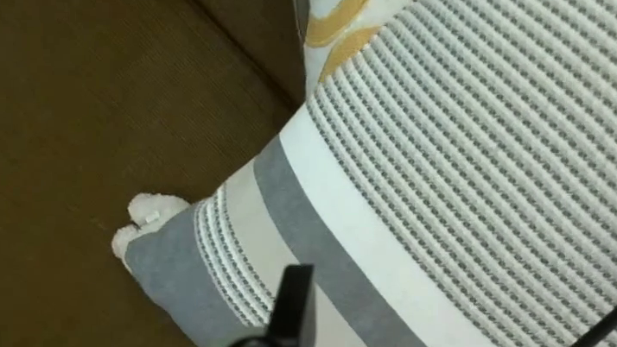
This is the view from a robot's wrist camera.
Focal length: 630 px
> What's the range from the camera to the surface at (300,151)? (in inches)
Looks like 13.7 in.
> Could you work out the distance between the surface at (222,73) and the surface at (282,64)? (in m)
roughly 0.068 m
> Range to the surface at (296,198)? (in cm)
It's about 33.7 cm away.
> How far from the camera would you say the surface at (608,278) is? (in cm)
Approximately 26.7 cm.
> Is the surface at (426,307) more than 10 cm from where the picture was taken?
Yes
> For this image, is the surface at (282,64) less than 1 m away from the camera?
Yes
